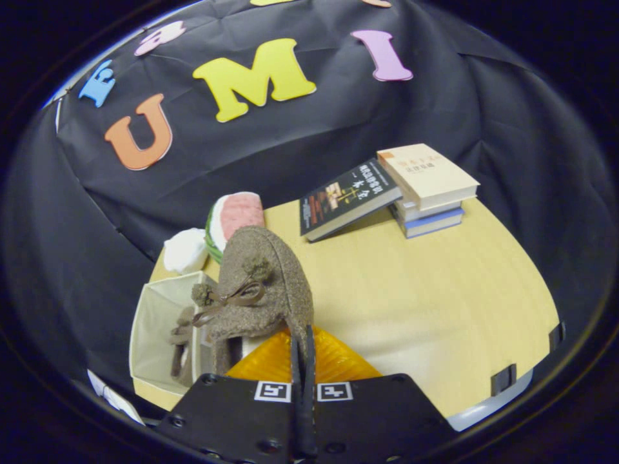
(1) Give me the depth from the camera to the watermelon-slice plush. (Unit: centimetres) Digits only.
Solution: 50.7
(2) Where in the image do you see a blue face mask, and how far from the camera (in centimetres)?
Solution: No blue face mask visible.
